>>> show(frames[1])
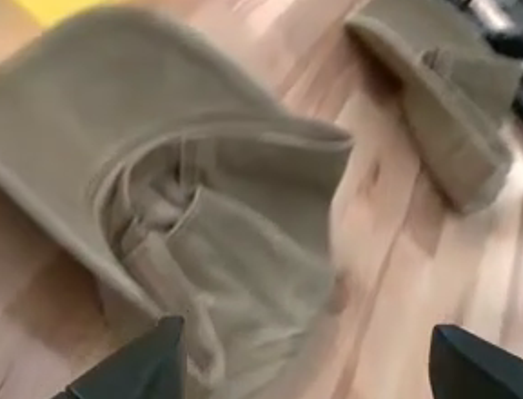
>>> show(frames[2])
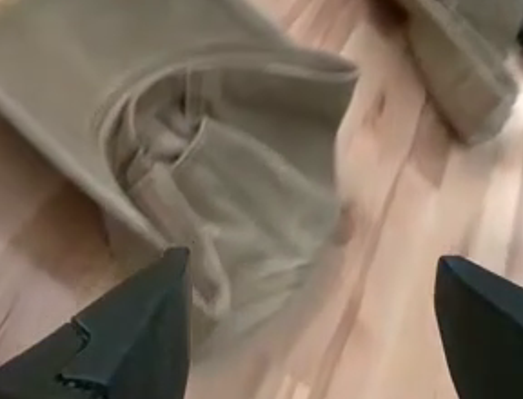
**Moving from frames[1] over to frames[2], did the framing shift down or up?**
down

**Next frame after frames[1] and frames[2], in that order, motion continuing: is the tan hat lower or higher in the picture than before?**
higher

